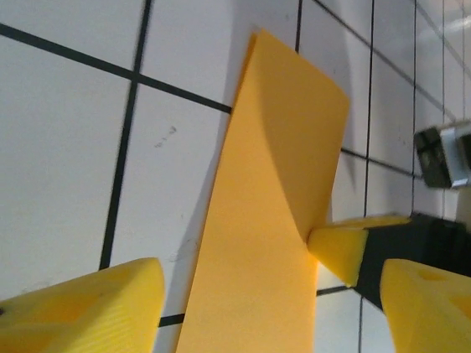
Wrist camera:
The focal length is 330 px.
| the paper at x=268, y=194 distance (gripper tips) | 9.6 cm |
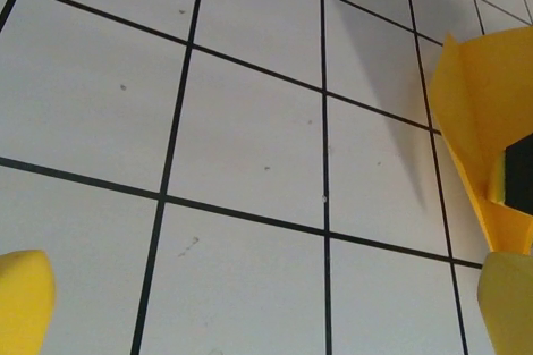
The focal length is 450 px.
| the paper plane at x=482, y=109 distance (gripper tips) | 29.7 cm |
